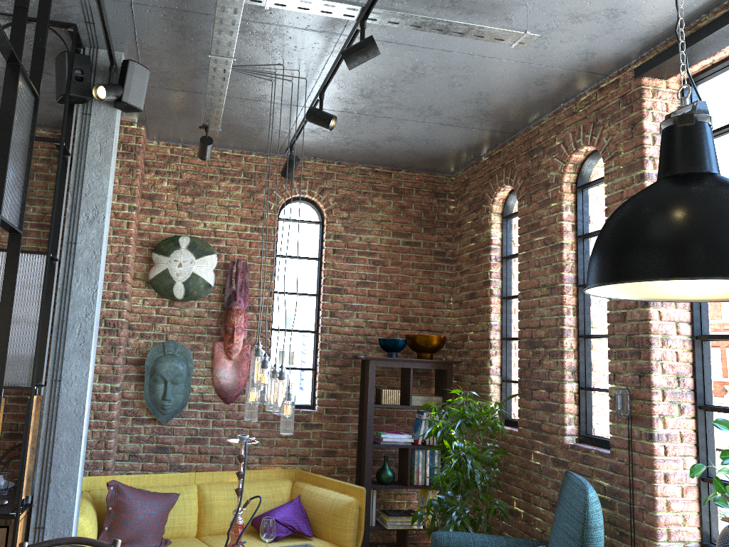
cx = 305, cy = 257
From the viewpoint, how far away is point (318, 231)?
5.42 metres

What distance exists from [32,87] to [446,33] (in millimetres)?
1869

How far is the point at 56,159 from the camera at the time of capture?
4942mm

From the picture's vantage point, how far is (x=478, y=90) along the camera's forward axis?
388 centimetres

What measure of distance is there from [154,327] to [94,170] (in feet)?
5.77

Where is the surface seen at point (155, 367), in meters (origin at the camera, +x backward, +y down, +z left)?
(-4.78, 0.84, 1.14)

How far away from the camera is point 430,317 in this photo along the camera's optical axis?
5381mm

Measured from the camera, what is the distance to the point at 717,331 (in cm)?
307

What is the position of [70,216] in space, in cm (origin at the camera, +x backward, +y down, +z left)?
(-344, -23, 129)

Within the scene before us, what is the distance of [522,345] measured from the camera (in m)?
4.26

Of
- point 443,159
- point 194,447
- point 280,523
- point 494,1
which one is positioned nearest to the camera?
point 494,1

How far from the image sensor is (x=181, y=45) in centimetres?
351

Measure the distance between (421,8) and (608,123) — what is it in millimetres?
1361

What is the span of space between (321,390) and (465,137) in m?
2.29

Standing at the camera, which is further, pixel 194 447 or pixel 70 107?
pixel 194 447

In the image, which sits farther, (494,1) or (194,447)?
(194,447)

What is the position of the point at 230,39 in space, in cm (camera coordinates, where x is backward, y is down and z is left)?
(-313, -109, 38)

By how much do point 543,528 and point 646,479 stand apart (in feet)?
3.29

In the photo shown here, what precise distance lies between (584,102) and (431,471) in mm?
2946

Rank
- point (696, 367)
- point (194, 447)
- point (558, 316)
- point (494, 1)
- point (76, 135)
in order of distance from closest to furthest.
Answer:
point (494, 1), point (696, 367), point (76, 135), point (558, 316), point (194, 447)

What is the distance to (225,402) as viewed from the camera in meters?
4.93

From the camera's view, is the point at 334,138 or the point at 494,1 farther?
the point at 334,138

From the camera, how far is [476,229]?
507 cm
